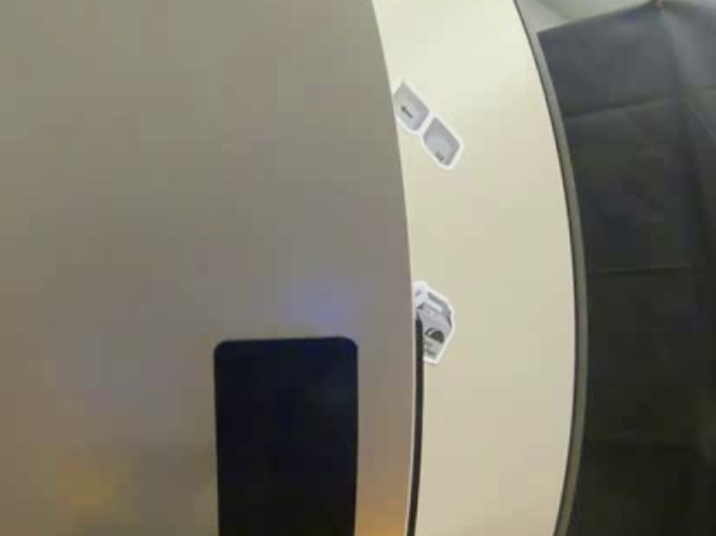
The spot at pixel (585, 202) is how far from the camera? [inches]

Roughly 51.6 in from the viewpoint.

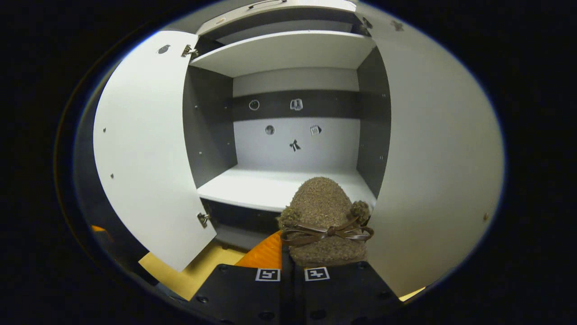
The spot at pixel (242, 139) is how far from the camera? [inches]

Roughly 22.9 in from the viewpoint.

